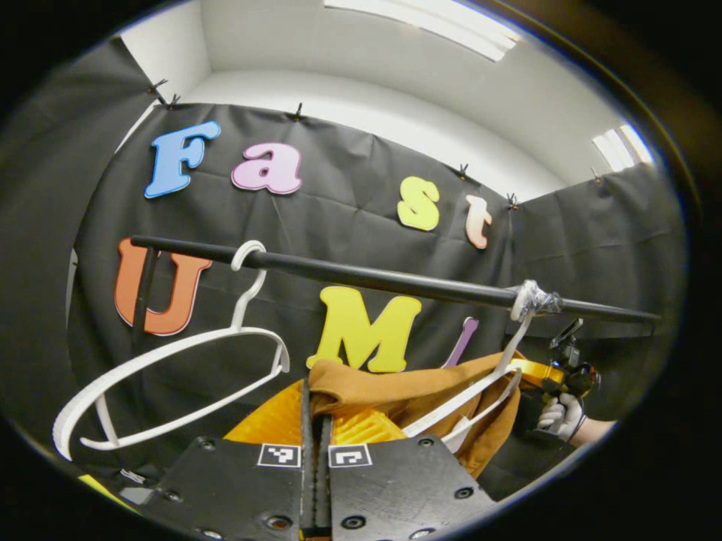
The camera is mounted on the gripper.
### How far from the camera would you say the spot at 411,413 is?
5.7 in

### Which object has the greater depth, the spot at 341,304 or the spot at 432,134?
the spot at 432,134

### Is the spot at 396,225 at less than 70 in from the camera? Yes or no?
yes

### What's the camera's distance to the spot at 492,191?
39.3 in

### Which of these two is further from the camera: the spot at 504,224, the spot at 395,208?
the spot at 504,224

